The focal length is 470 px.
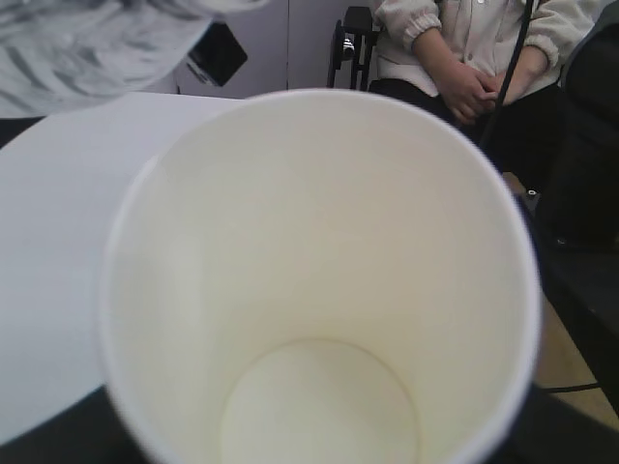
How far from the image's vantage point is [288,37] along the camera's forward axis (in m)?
1.48

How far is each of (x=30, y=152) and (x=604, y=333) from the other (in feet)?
1.88

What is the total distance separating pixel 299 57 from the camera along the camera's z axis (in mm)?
1521

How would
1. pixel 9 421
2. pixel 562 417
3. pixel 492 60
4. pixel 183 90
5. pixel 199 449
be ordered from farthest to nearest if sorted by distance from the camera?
pixel 183 90
pixel 492 60
pixel 9 421
pixel 199 449
pixel 562 417

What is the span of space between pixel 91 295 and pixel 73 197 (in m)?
0.14

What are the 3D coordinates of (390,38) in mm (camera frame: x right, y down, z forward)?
(185, -410, 1101)

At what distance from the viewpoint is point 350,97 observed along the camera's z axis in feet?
0.31

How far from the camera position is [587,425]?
70 millimetres

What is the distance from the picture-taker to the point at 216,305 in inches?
4.40

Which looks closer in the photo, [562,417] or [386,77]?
[562,417]

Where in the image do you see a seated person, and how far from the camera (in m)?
[464,58], 1.058 m

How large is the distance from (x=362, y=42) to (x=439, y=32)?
0.19 meters

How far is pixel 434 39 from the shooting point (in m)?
1.02

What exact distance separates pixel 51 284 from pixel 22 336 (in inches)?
2.03

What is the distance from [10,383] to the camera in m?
0.31

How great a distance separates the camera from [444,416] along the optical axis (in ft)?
0.30

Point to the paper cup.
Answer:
[319,291]

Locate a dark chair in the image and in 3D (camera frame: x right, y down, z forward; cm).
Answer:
[353,40], at (9.4, -37.7, 102.3)

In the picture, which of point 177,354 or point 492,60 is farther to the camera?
point 492,60

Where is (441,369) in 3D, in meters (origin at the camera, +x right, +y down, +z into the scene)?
(0.027, 0.031, 0.096)
